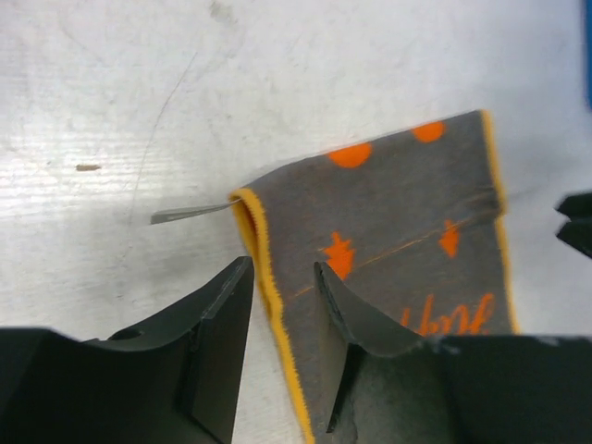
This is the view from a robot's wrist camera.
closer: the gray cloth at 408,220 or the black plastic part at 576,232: the black plastic part
